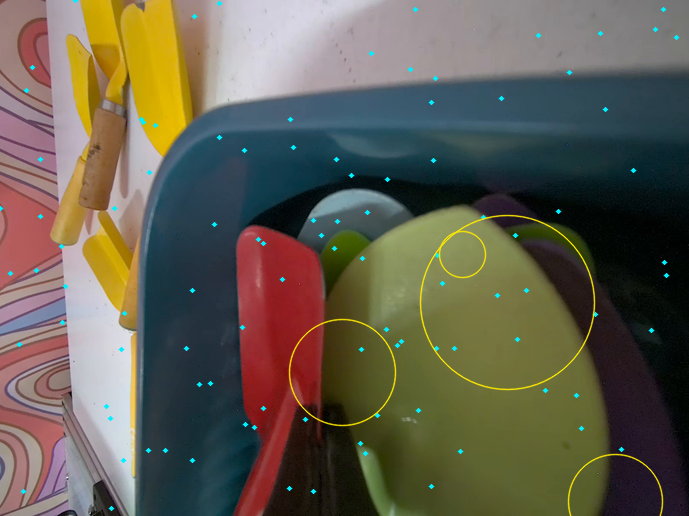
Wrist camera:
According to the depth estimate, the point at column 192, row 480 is 131 mm from the camera.
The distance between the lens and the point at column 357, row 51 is 117 mm.
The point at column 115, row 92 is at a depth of 238 mm.
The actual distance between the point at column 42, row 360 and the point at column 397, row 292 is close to 687 mm.
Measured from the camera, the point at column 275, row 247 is 93 mm away.
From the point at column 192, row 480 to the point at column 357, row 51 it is 192 mm.
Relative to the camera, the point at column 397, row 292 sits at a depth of 76 mm.
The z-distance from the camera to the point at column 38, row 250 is 447 mm.
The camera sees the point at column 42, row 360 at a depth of 470 mm.
